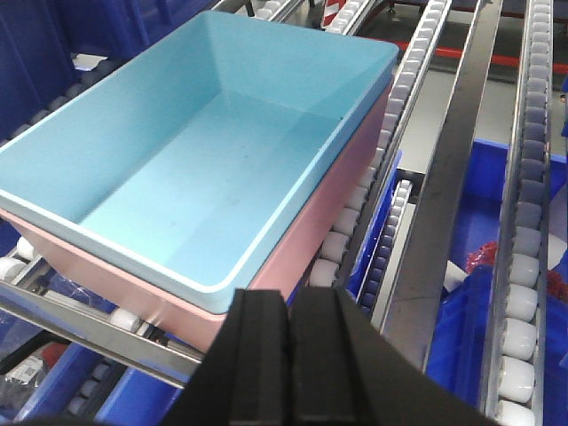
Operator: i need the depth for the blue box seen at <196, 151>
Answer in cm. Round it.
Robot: 48
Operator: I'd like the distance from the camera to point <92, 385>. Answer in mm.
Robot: 825
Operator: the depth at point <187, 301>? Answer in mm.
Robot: 276
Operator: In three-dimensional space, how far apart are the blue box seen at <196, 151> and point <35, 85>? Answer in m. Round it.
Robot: 0.26
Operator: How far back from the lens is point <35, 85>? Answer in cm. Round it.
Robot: 57
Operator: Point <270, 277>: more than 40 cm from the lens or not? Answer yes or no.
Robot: no
